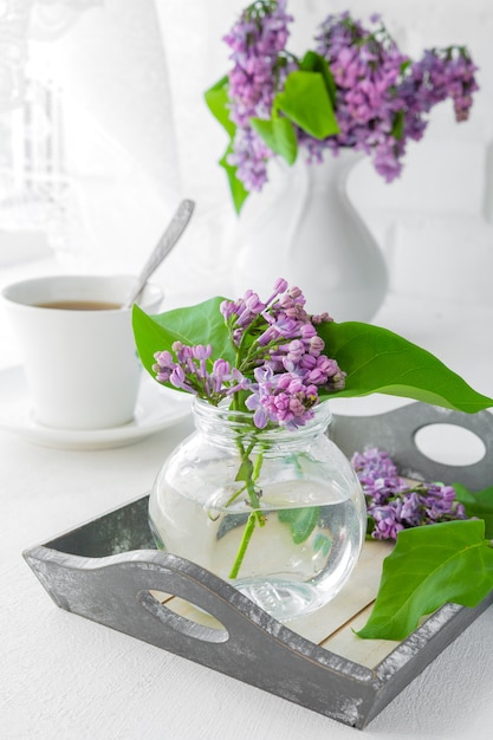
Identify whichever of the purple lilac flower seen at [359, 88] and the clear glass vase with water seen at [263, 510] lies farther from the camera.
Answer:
the purple lilac flower
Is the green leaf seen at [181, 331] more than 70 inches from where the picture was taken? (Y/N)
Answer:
N
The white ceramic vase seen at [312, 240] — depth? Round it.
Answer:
52 inches
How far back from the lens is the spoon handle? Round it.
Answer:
43 inches
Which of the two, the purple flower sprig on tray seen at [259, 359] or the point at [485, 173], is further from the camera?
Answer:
the point at [485, 173]
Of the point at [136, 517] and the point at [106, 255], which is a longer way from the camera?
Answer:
the point at [106, 255]
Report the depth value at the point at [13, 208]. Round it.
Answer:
56 inches
